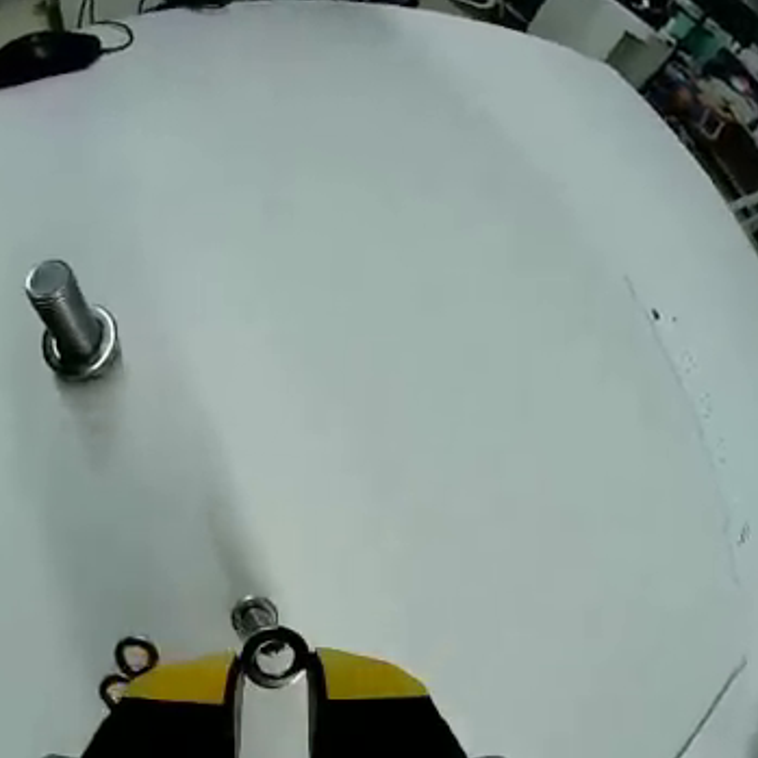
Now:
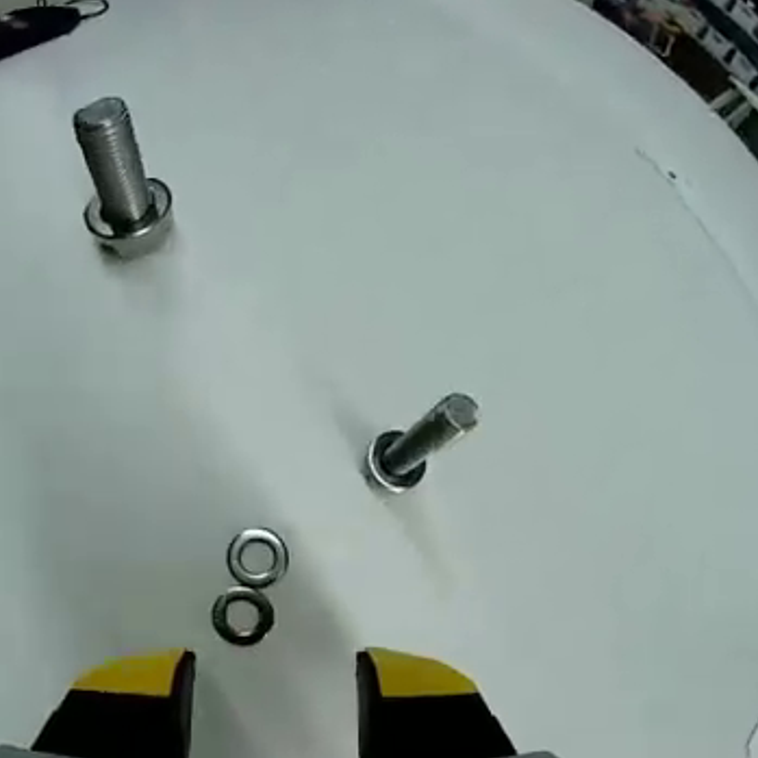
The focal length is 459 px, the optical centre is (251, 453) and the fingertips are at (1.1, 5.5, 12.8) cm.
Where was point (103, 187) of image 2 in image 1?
[56, 328]
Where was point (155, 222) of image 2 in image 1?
[100, 361]
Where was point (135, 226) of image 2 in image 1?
[83, 362]
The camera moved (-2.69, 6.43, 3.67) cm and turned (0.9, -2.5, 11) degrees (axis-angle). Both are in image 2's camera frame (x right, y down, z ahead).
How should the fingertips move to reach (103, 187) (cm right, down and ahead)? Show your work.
In image 1: (56, 328)
Lens distortion: too large to triangulate
Depth by eye: about 14.2 cm
Right of the camera: about -5.4 cm
Down from the camera: about -9.8 cm
From the fingertips = (right, down, depth) - fingertips = (-5.4, -9.8, 14.2) - (1.1, 5.5, 12.8) = (-6.5, -15.3, 1.4) cm
Between the fingers? no
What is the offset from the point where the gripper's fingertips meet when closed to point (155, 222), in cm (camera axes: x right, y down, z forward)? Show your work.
In image 1: (100, 361)
Lens distortion: too large to triangulate
Depth by eye: about 15.9 cm
Right of the camera: about -3.7 cm
Down from the camera: about -8.9 cm
From the fingertips = (right, down, depth) - fingertips = (-3.7, -8.9, 15.9) - (1.1, 5.5, 12.8) = (-4.8, -14.4, 3.1) cm
Between the fingers? no
